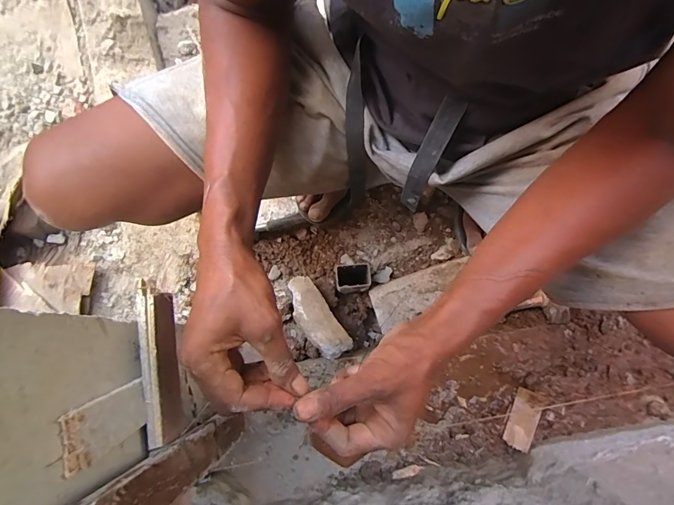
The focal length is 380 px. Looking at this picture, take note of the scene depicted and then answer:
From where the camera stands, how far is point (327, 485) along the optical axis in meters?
0.594

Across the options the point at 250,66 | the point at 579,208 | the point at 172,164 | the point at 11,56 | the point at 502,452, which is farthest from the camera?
the point at 11,56

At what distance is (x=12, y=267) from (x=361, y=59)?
26.98 inches

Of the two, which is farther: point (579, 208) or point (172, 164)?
point (172, 164)

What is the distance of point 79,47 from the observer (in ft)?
2.580

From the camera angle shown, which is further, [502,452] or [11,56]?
[11,56]

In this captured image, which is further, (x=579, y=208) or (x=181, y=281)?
(x=181, y=281)

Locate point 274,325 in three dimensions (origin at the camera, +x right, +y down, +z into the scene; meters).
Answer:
(-0.049, 0.057, 0.297)

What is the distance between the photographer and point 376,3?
0.252 meters

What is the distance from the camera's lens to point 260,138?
0.349 metres

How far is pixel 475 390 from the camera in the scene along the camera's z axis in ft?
2.099

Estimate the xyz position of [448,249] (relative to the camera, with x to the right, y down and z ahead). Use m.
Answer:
(0.210, -0.005, 0.706)

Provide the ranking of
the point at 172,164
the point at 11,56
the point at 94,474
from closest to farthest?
the point at 94,474 → the point at 172,164 → the point at 11,56

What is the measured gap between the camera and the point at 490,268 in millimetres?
324

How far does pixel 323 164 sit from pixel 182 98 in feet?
0.550

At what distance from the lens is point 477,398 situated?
0.632m

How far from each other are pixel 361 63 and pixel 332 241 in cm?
37.5

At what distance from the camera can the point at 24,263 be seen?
0.658 metres

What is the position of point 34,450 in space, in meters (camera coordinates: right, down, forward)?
(-0.172, 0.113, 0.215)

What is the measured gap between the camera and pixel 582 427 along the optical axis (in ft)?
2.011

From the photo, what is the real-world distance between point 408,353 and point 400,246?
430mm

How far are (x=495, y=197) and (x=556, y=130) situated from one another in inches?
3.83

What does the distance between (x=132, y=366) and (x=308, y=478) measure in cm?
38.8
